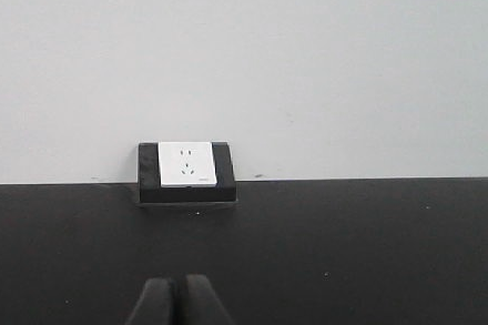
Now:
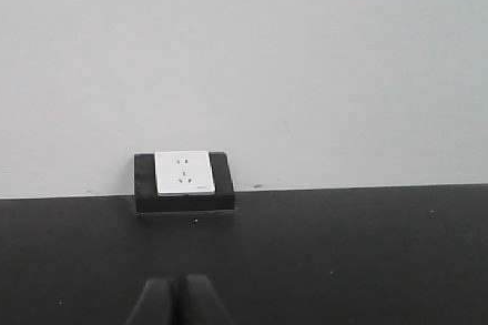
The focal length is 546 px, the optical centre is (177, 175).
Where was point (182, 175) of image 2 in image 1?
[185, 167]
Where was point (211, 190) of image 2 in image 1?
[213, 182]
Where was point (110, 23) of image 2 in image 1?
[115, 14]
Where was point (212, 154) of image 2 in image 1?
[215, 145]
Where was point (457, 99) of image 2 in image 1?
[458, 93]
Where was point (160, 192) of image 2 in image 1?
[163, 183]
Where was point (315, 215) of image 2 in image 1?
[313, 209]
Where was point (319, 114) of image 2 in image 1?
[321, 107]
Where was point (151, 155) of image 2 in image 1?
[155, 145]
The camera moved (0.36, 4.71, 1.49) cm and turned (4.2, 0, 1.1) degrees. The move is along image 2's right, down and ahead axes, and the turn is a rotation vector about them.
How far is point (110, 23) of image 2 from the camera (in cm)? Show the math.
Same point in image 1: (115, 14)
Lens distortion: small
Corrected for the turn = (115, 14) rotated by (-4.2, 0, -1.1) degrees = (114, 58)
Parallax in y = 58 - 23 = 35 px
Pixels from centre = 58 - 175 = -117 px
Depth = (focal length * move down - pixels from centre * move ahead) / parallax = (546 * 4.71 - (-117) * 1.49) / 35 = (2571.66 - (-174.33)) / 35 = 2745.99 / 35 = 78.5 cm
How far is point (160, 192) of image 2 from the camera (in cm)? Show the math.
Same point in image 1: (163, 183)
Lens distortion: small
Corrected for the turn = (163, 183) rotated by (-4.2, 0, -1.1) degrees = (163, 223)
Parallax in y = 223 - 192 = 31 px
Pixels from centre = 223 - 175 = 48 px
Depth = (focal length * move down - pixels from centre * move ahead) / parallax = (546 * 4.71 - 48 * 1.49) / 31 = (2571.66 - 71.52) / 31 = 2500.14 / 31 = 80.6 cm
